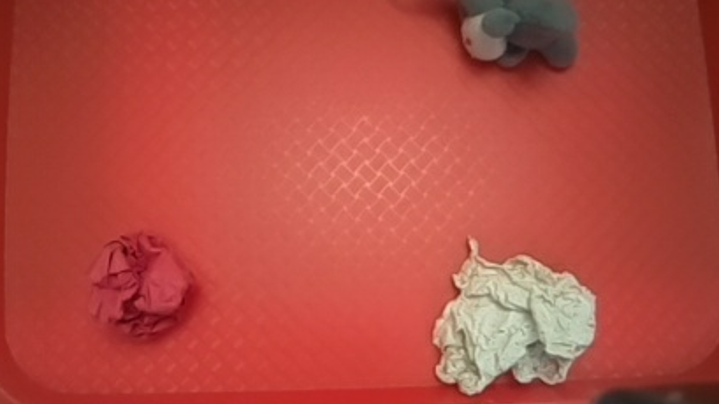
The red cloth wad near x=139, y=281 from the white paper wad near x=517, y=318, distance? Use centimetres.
Around 19.5 cm
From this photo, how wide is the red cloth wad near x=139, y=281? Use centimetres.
Around 5.1 cm
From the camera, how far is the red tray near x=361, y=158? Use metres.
Around 0.317 m
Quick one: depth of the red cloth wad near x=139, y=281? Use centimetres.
Around 29.6 cm
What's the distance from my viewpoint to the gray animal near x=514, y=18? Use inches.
Around 11.9 in
